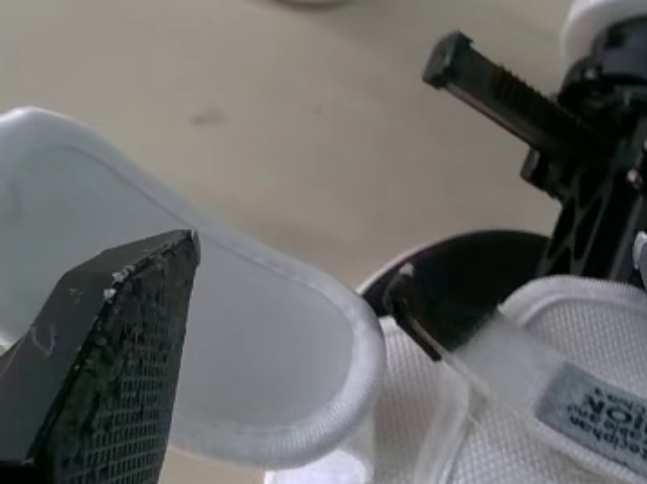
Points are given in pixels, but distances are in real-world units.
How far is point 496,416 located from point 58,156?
89mm

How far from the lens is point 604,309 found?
14.4 cm

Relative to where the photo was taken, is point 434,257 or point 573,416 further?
point 434,257

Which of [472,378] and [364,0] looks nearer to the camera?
[472,378]

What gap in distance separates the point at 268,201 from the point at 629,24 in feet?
0.362

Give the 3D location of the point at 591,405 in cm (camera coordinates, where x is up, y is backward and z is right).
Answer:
(-3.0, -13.0, 4.9)

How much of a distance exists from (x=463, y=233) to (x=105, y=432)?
0.502 feet

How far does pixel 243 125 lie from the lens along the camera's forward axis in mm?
229

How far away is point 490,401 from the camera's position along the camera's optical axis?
0.436ft

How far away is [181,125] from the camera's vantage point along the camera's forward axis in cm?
22.1

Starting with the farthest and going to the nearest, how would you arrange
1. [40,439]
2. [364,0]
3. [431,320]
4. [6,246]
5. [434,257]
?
[364,0], [434,257], [431,320], [6,246], [40,439]

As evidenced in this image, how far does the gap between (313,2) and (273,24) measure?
21 millimetres

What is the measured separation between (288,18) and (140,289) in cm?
20.6

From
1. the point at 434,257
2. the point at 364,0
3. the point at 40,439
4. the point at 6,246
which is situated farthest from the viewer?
the point at 364,0

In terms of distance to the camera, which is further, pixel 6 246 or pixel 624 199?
pixel 624 199

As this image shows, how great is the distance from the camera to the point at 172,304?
9.4 centimetres

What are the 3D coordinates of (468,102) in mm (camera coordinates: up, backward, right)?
(34, -170, 35)

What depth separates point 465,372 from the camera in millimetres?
136

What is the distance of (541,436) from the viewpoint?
5.03 inches

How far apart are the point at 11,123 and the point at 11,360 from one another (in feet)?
0.187

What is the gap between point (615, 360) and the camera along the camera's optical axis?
13.8cm

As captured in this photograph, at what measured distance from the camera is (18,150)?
111 mm

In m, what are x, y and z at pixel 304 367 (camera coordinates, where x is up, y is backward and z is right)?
(-0.023, -0.132, -0.003)
